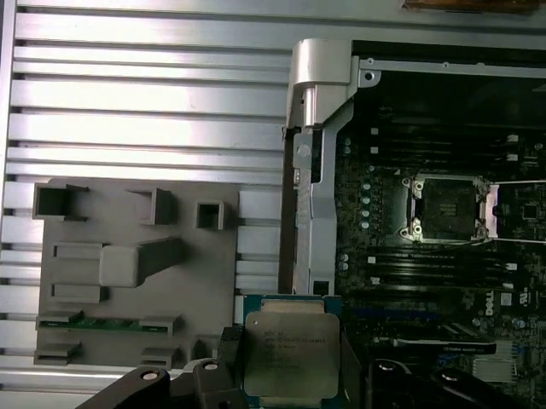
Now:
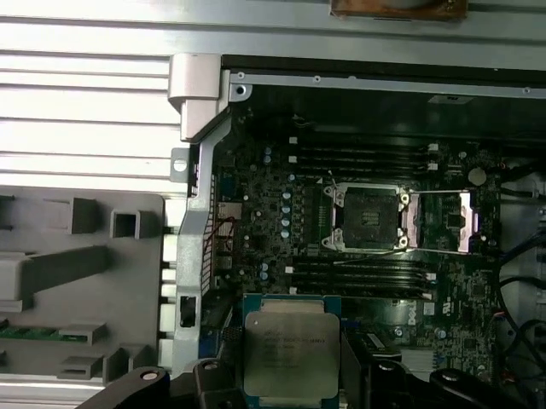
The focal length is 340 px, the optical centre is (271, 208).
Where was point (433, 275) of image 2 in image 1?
[514, 265]
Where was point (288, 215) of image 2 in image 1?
[367, 205]
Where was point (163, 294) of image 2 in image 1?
[237, 286]
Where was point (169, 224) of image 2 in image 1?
[242, 216]
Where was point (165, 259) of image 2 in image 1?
[239, 251]
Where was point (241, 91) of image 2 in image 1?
[369, 77]
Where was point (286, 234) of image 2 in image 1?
[366, 225]
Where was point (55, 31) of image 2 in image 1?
[127, 24]
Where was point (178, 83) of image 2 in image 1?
[308, 68]
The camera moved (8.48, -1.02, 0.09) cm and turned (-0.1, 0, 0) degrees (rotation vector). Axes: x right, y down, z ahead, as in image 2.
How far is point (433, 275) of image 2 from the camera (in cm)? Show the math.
In image 1: (514, 265)
Lens distortion: small
With the camera's turn undone = (514, 265) rotated by (0.1, 0, 0) degrees = (514, 264)
Disparity in x = 514 - 433 = 81 px
Pixels from centre = 514 - 271 = 243 px
Depth = (focal length * move right - pixels from centre * move ahead) / disparity = (340 * 8.48 - 243 * 0.09) / 81 = (2883.2 - 21.87) / 81 = 2861.33 / 81 = 35.3 cm
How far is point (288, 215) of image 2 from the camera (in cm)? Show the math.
In image 1: (367, 205)
Lens distortion: small
With the camera's turn undone = (367, 205) rotated by (0.1, 0, 0) degrees = (367, 204)
Disparity in x = 367 - 288 = 79 px
Pixels from centre = 367 - 271 = 96 px
Depth = (focal length * move right - pixels from centre * move ahead) / disparity = (340 * 8.48 - 96 * 0.09) / 79 = (2883.2 - 8.64) / 79 = 2874.56 / 79 = 36.4 cm
